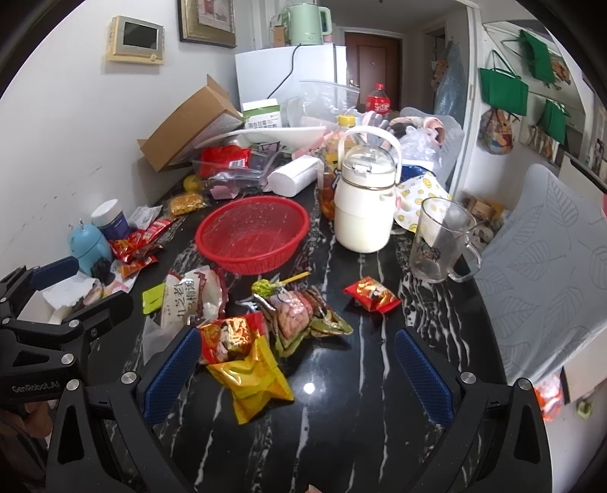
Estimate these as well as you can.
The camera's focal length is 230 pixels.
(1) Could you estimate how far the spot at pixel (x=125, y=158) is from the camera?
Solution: 44.4 centimetres
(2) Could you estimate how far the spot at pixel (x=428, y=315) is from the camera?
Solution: 28.0 centimetres
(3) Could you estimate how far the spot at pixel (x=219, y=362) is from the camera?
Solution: 21.2 centimetres
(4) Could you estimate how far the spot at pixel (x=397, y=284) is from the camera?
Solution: 32.6 centimetres
